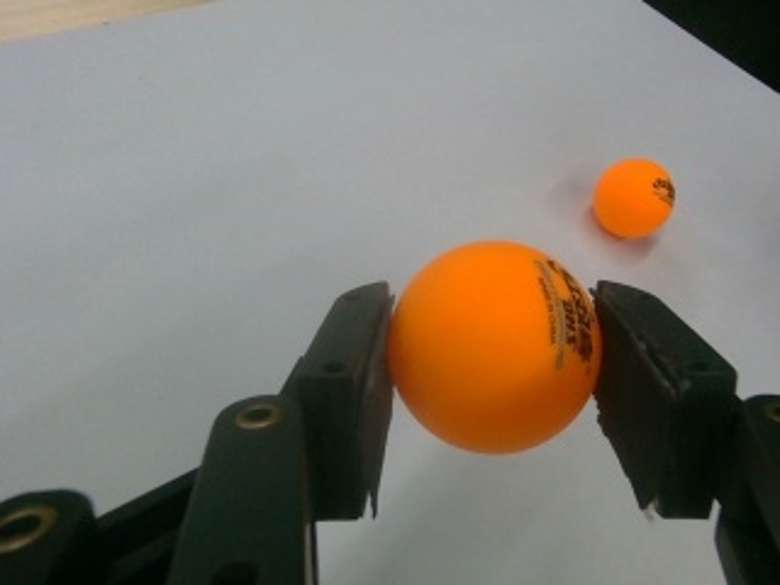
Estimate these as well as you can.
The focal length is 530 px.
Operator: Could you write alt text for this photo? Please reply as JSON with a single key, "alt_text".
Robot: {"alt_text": "A dark two-jawed gripper holds an orange ball with black printing above a pale surface, with a similar ball resting nearby."}
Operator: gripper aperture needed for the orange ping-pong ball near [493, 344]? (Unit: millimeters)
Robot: I'd put it at 33 mm.
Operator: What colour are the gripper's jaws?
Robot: The jaws are a very dark, blackish green.
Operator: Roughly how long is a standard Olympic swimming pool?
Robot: 50 metres
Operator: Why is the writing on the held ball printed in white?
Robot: It isn't white; the printing is dark.
